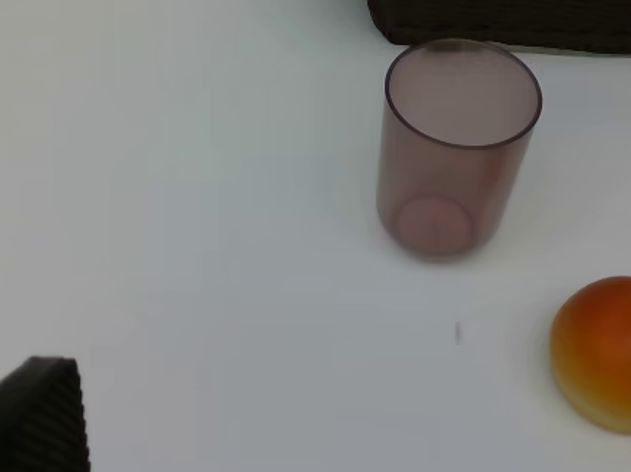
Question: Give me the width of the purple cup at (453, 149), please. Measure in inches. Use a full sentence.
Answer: In reality, the purple cup at (453, 149) is 2.6 inches wide.

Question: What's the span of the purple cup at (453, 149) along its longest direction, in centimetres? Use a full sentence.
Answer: The longest side of the purple cup at (453, 149) is approximately 11.0 centimetres.

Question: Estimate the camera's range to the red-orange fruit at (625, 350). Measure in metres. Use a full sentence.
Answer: The range from the camera to the red-orange fruit at (625, 350) is 0.382 metres.

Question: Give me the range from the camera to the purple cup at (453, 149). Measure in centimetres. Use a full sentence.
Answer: The purple cup at (453, 149) appears at a camera distance of 37.9 centimetres.

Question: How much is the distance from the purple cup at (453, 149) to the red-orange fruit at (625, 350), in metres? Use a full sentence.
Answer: Taking depth into account, the purple cup at (453, 149) and the red-orange fruit at (625, 350) are 0.113 metres apart.

